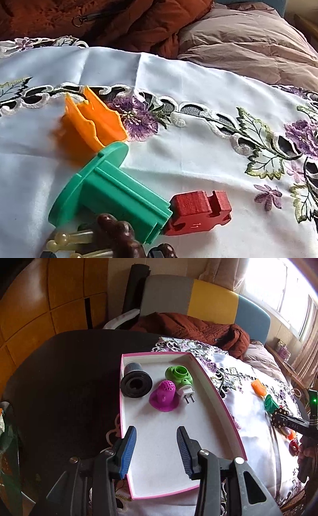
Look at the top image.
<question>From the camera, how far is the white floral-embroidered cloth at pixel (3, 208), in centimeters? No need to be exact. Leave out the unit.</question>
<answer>15</answer>
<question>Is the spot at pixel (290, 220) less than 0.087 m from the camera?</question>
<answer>No</answer>
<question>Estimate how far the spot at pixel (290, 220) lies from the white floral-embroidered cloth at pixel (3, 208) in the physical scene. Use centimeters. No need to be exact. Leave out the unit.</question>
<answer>23</answer>
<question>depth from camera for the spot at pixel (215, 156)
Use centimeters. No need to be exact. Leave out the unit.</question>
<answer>22</answer>
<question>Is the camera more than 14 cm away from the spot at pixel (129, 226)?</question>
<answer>No</answer>
